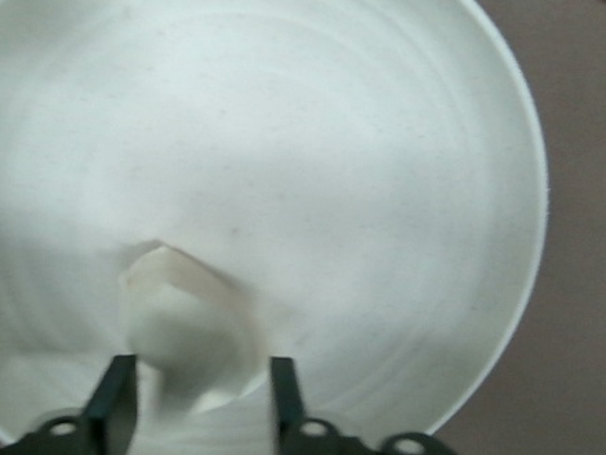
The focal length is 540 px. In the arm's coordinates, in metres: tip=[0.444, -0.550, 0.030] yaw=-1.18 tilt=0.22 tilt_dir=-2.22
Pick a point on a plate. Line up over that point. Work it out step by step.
Plate: at (341, 75)
Spot straight below the gripper: (199, 383)
Offset right in the image ≈ 0.050 m
Offset up in the image ≈ 0.097 m
Image right, in the arm's axes = (cos(yaw), sin(yaw)) = (cos(-1.18), sin(-1.18)) = (0.381, -0.925)
Image up, in the arm's axes = (-sin(yaw), cos(yaw)) = (0.925, 0.381)
Move = offset right · image right + offset up · image up = 0.050 · (0.381, -0.925) + 0.097 · (0.925, 0.381) = (0.109, -0.009) m
New position = tip + move = (0.444, -0.550) + (0.109, -0.009) = (0.553, -0.559) m
Length of the move = √(0.109² + (-0.009)²) = 0.109 m
Lined up before moving (within 0.02 m)? 0.109 ≥ 0.02, so no
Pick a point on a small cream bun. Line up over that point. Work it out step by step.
Small cream bun: at (182, 331)
Spot straight below the gripper: (199, 383)
Offset right in the image ≈ -0.004 m
Offset up in the image ≈ 0.020 m
Image right, in the arm's axes = (cos(yaw), sin(yaw)) = (cos(-1.18), sin(-1.18)) = (0.381, -0.925)
Image up, in the arm's axes = (-sin(yaw), cos(yaw)) = (0.925, 0.381)
Move = offset right · image right + offset up · image up = -0.004 · (0.381, -0.925) + 0.020 · (0.925, 0.381) = (0.017, 0.011) m
New position = tip + move = (0.444, -0.550) + (0.017, 0.011) = (0.461, -0.539) m
Length of the move = √(0.017² + 0.011²) = 0.02025 m
Lined up before moving (within 0.02 m)? 0.02025 ≥ 0.02, so no
